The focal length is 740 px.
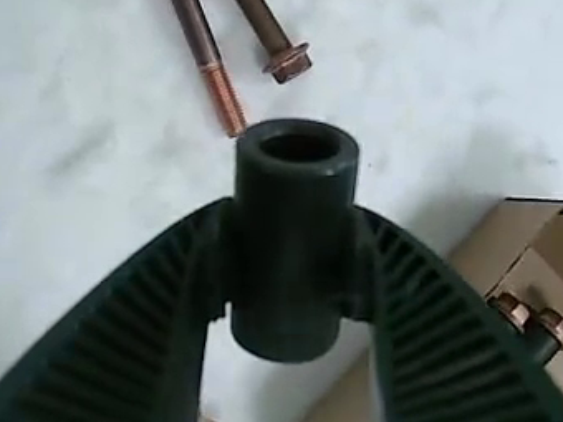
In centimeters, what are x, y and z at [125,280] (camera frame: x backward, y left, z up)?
(-11.4, 2.3, -1.0)

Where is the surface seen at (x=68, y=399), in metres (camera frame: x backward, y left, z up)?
(-0.095, 0.026, -0.023)

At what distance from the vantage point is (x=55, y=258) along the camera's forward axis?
28.9 cm

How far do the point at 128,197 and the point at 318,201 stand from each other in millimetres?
183

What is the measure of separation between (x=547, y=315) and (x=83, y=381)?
28.2 cm

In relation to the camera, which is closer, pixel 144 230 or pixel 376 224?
pixel 376 224

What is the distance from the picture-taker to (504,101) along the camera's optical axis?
33.7cm

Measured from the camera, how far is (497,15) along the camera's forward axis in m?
0.330

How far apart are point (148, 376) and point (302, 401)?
0.232 metres

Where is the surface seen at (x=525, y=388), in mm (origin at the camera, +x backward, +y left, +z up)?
(-93, -30, -22)

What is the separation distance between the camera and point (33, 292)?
0.288m

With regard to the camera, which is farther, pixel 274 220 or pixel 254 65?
pixel 254 65

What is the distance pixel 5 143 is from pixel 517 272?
8.97 inches

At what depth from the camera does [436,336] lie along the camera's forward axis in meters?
0.103

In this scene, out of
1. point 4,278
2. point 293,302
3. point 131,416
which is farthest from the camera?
point 4,278

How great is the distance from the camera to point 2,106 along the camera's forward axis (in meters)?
0.283

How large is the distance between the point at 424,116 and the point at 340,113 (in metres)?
0.040

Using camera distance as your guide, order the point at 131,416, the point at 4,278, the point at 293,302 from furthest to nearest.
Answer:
the point at 4,278
the point at 293,302
the point at 131,416

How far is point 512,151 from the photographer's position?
34.2 centimetres

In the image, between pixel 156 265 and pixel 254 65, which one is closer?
pixel 156 265

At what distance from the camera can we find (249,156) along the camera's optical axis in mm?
126

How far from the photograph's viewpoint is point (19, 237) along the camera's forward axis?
28.6 cm

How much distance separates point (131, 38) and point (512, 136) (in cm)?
17.6
